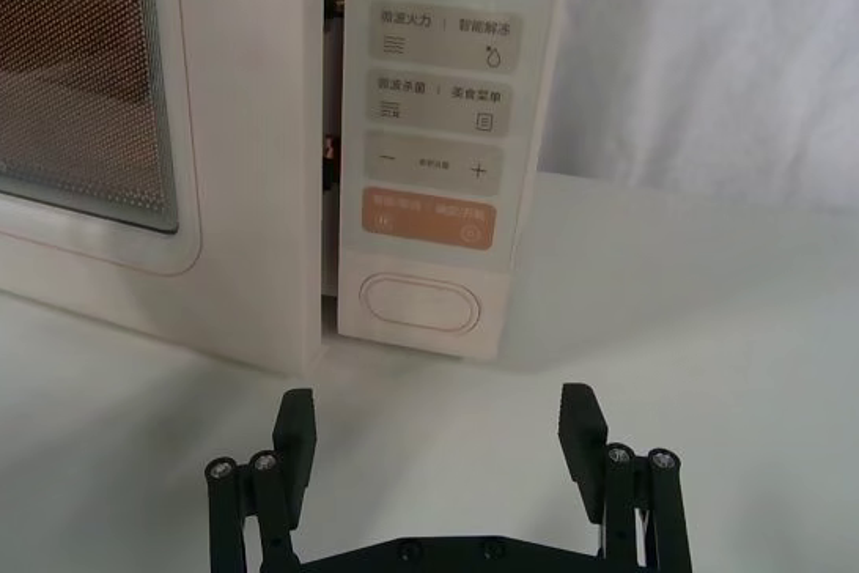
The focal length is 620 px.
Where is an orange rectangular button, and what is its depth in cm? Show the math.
Pixel: (428, 216)
Edge pixels: (362, 208), (494, 228)
Size in pixels = √((494 − 362)² + (228 − 208)²) = 134 px
Actual size ≈ 5.9 cm
Depth = focal length × actual size ÷ size in pixels = 620 × 5.9 ÷ 134 = 27.3 cm
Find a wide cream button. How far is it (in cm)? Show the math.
Pixel: (422, 301)
Edge pixels: (361, 292), (479, 313)
Size in pixels = √((479 − 361)² + (313 − 292)²) = 120 px
Actual size ≈ 5.7 cm
Depth = focal length × actual size ÷ size in pixels = 620 × 5.7 ÷ 120 = 29.4 cm
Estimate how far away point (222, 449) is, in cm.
26.2
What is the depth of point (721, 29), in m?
0.543
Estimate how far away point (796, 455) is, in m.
0.282
